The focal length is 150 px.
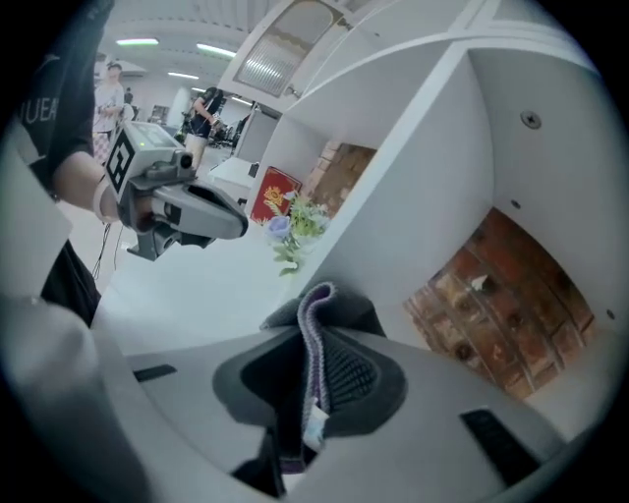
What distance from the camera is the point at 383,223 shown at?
0.281 feet

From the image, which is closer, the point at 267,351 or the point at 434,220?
the point at 267,351

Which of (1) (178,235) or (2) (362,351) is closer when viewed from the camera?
(2) (362,351)

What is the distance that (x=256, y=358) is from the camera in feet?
0.198

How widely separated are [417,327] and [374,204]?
34.2cm

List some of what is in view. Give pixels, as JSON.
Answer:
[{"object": "brick wall", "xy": [491, 284]}]

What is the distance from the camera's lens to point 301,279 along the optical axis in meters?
0.113

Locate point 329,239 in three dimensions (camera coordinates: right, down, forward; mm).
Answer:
(8, -7, 89)

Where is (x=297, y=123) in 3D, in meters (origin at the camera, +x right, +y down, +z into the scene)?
(-0.083, -0.558, 0.526)

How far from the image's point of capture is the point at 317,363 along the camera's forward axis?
8.9 cm

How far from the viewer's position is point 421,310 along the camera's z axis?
0.276 m

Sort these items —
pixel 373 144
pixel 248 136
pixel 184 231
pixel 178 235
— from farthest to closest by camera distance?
pixel 248 136 → pixel 373 144 → pixel 178 235 → pixel 184 231

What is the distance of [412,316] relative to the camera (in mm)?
290

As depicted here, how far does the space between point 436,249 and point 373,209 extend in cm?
12.5

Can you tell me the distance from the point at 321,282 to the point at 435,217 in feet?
0.345

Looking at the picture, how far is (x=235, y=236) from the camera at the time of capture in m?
0.147

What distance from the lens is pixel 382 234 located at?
92mm

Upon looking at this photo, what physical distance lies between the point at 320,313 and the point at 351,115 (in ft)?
1.185
